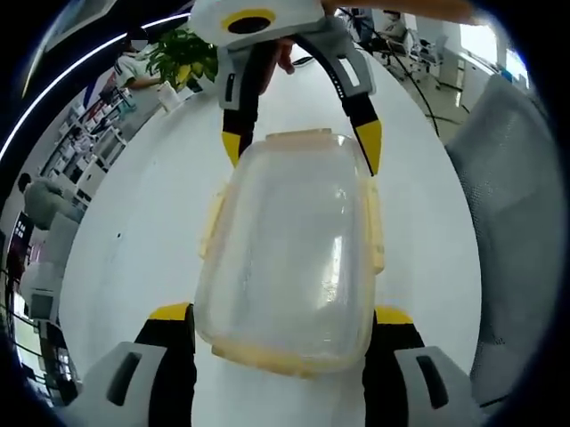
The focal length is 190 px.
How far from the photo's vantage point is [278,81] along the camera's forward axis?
1.427 feet

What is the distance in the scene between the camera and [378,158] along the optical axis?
130 millimetres

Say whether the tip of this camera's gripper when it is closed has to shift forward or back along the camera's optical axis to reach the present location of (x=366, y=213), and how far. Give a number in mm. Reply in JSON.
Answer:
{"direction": "back", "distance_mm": 19}

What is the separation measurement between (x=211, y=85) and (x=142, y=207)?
0.495 meters

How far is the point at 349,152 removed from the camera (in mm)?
137

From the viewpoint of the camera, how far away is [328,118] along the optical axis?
278mm

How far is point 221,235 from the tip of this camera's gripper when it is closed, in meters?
0.056

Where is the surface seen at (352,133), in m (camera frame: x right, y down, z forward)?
(0.105, -0.128, 0.245)

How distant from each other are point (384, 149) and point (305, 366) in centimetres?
25.7

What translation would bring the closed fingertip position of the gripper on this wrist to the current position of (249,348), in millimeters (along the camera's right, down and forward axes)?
(-15, 18, -41)

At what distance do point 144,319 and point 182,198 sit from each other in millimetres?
198

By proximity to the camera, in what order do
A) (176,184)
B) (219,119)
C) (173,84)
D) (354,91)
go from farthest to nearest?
(173,84), (219,119), (176,184), (354,91)

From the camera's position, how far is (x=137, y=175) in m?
0.397

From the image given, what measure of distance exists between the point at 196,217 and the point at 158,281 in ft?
0.349

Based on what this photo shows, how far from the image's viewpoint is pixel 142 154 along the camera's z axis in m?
0.470

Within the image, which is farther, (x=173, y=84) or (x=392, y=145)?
(x=173, y=84)

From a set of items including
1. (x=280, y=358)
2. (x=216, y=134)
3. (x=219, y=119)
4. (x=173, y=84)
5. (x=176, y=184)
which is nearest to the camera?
(x=280, y=358)

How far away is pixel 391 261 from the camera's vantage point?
5.93 inches

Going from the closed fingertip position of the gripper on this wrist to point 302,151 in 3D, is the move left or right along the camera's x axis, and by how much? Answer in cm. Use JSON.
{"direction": "right", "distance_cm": 1.9}

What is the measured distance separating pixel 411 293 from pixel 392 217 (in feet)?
0.261

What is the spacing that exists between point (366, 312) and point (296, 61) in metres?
0.734

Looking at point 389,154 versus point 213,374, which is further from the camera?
point 389,154

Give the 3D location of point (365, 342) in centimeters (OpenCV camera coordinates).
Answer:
(4.2, 6.1, 7.2)

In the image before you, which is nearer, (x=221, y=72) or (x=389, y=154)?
(x=221, y=72)

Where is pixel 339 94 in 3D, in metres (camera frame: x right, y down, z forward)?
(0.043, -0.093, 0.112)

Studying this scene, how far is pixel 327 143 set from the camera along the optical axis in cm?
14.3

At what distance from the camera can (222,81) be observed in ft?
0.407
